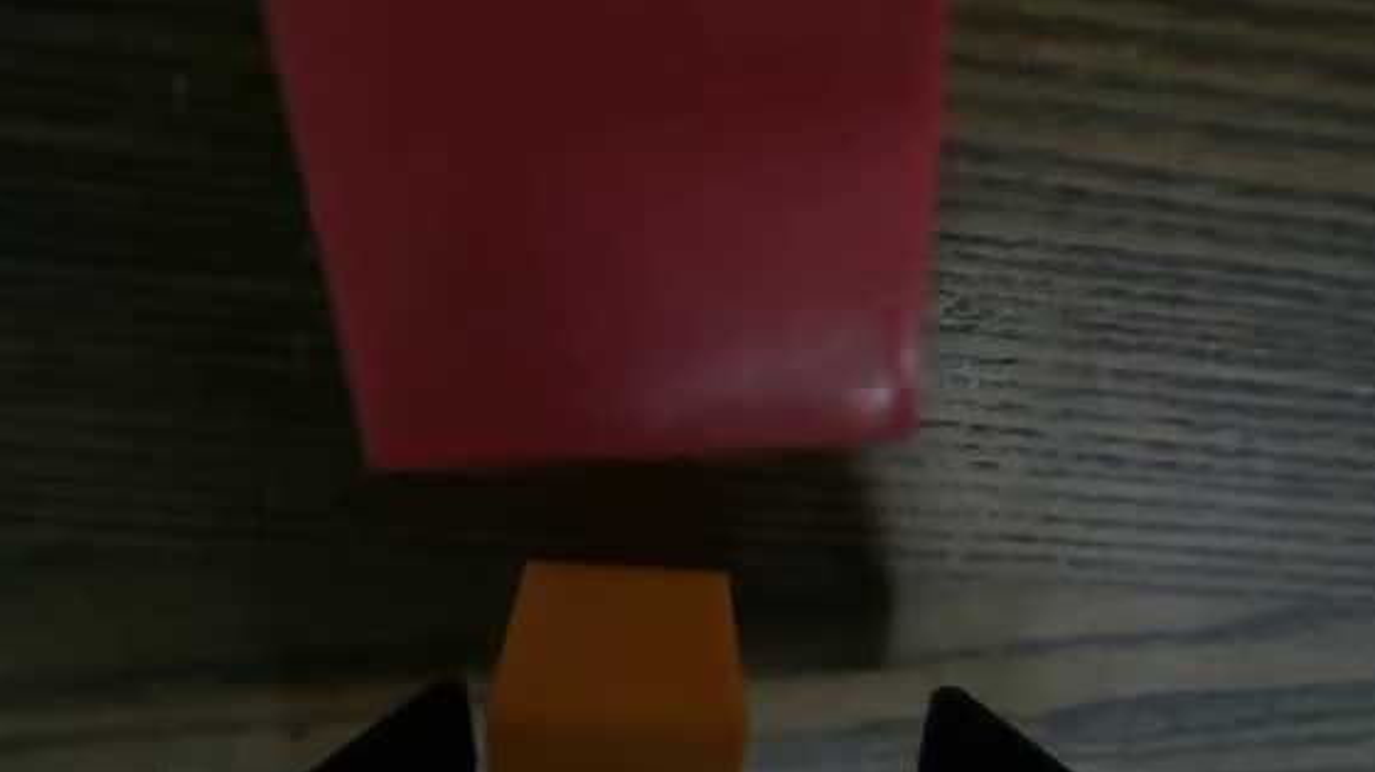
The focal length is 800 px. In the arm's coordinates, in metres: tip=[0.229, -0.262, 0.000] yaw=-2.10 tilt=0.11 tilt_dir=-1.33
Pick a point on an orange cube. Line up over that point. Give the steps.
Orange cube: pixel (613, 709)
Spot straight below the gripper: (689, 733)
Offset right in the picture ≈ -0.009 m
Offset up in the picture ≈ 0.015 m
Picture right, in the arm's axes = (cos(yaw), sin(yaw)) = (cos(-2.10), sin(-2.10)) = (-0.505, -0.863)
Picture up, in the arm's axes = (-sin(yaw), cos(yaw)) = (0.863, -0.505)
Move = offset right × picture right + offset up × picture up = -0.009 × (-0.505, -0.863) + 0.015 × (0.863, -0.505) = (0.017, 0.000) m
New position = tip + move = (0.229, -0.262) + (0.017, 0.000) = (0.246, -0.262) m
Distance to move = √(0.017² + 0.000²) = 0.017 m
Lined up to begin with (within 0.02 m)? 0.017 < 0.02, so yes
